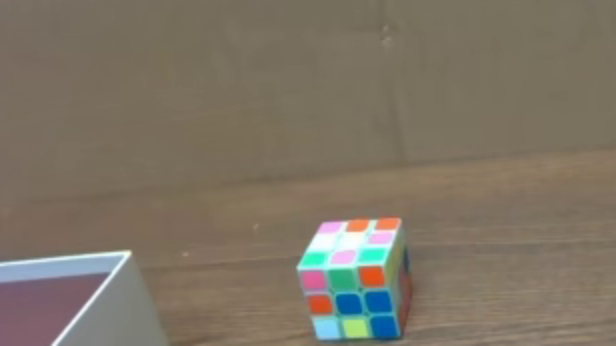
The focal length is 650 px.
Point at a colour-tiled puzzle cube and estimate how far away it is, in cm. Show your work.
Position in the image: (353, 271)
Endpoints: (351, 220), (358, 336)
Span in pixels = √((358 − 351)² + (336 − 220)²) = 116 px
Real span ≈ 7.4 cm
Distance from the camera = focal length × real span ÷ span in pixels = 650 × 7.4 ÷ 116 = 41.5 cm
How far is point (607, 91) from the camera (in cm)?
57.7
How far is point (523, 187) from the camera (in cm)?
56.6
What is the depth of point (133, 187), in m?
0.688
